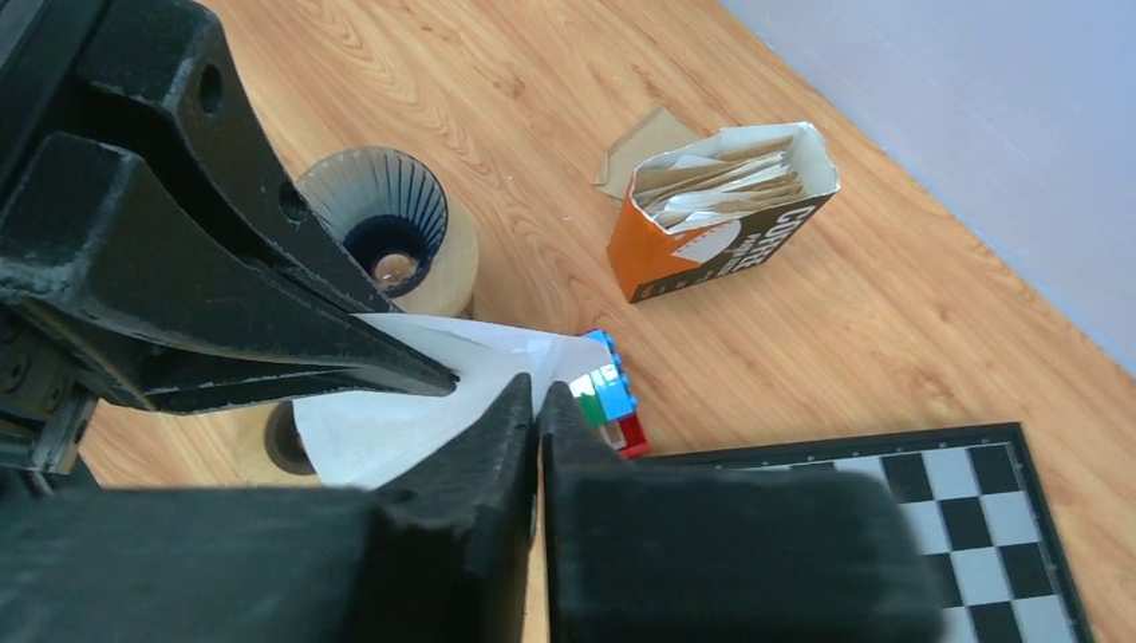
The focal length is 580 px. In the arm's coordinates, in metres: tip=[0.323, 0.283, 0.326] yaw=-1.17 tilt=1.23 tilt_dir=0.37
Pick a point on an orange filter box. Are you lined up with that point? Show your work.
Orange filter box: pixel (728, 193)
Going straight down, the gripper lands at: (520, 482)
Offset right in the image ≈ 0.133 m
Offset up in the image ≈ 0.179 m
Image right, in the arm's axes = (cos(yaw), sin(yaw)) = (cos(-1.17), sin(-1.17)) = (0.390, -0.921)
Image up, in the arm's axes = (-sin(yaw), cos(yaw)) = (0.921, 0.390)
Move = offset right × image right + offset up × image up = 0.133 × (0.390, -0.921) + 0.179 × (0.921, 0.390) = (0.217, -0.053) m
New position = tip + move = (0.323, 0.283) + (0.217, -0.053) = (0.540, 0.230) m
Distance to move = √(0.217² + (-0.053)²) = 0.223 m
Lined up (within 0.02 m)? 0.223 ≥ 0.02, so no
